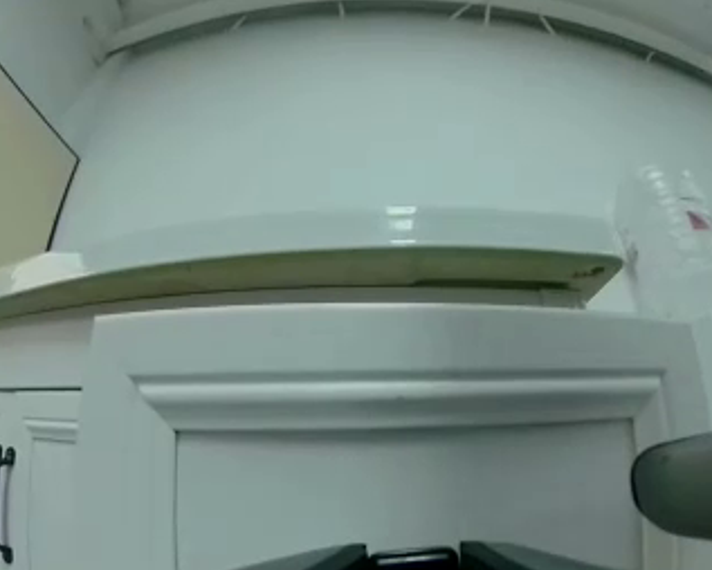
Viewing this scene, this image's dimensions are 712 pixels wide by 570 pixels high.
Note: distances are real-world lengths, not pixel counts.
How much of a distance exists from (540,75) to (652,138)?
56.5cm

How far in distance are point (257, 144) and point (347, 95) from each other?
1.305 ft

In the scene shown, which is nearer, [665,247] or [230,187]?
[665,247]

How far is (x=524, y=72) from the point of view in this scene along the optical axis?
4.502 feet

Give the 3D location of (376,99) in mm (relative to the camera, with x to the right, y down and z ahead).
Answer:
(60, -708, 1281)

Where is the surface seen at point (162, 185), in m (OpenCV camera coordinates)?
(-0.678, -0.373, 1.178)

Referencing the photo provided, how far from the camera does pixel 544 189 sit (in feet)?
3.269

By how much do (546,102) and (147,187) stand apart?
154.7cm

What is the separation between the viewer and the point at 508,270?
29.4cm

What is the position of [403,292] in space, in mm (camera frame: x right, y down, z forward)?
(44, 7, 318)

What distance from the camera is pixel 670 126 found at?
120.8 centimetres

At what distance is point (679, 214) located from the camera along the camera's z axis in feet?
2.155

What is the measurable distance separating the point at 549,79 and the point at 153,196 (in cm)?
165.8

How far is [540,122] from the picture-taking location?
117.7 centimetres

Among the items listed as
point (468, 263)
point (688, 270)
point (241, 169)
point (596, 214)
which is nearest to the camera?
point (468, 263)

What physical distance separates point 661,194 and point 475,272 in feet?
2.786

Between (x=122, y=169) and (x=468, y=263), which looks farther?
(x=122, y=169)

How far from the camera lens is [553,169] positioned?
1042mm

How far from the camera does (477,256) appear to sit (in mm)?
288

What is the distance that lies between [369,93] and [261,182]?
0.576 m

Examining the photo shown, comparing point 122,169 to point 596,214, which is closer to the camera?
point 596,214

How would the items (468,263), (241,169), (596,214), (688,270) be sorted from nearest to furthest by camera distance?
(468,263) → (688,270) → (596,214) → (241,169)

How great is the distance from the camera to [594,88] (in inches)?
52.29
